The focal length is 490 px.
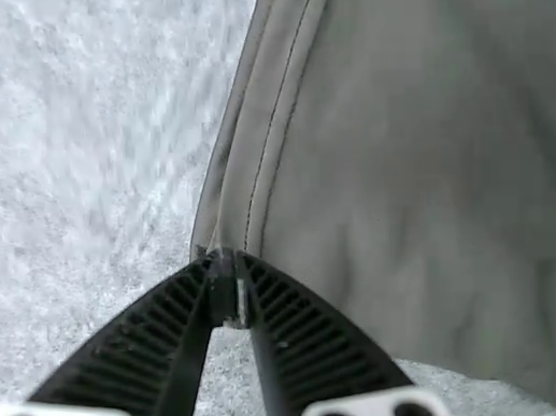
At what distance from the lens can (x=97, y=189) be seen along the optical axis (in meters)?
0.19

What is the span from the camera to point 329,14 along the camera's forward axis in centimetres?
16.4

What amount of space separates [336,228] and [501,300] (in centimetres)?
7.6

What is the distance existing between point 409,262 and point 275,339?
0.12 meters

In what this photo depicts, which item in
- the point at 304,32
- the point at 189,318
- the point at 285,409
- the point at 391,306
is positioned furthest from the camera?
the point at 391,306

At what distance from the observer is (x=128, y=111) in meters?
0.18

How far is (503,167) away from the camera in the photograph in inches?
7.65

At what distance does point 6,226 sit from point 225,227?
0.09m

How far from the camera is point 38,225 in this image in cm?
19.5

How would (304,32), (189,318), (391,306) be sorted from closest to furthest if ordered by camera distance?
1. (189,318)
2. (304,32)
3. (391,306)

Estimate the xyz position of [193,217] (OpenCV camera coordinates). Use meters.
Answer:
(-0.034, 0.004, 0.197)

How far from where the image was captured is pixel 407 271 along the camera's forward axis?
7.89 inches

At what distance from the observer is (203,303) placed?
11.3cm

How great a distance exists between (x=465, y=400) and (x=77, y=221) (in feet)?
0.63

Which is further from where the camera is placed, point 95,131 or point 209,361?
point 209,361

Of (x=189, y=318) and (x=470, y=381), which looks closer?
(x=189, y=318)

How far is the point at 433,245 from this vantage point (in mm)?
198

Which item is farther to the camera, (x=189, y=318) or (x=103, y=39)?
(x=103, y=39)

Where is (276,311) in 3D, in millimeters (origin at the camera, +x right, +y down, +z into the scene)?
(0, 22, 106)

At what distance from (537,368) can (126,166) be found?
19.2 cm

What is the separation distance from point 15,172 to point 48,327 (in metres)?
0.07

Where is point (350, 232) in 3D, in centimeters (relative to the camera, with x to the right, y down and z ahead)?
(2.8, 1.0, 19.3)

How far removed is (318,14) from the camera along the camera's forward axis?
0.16m
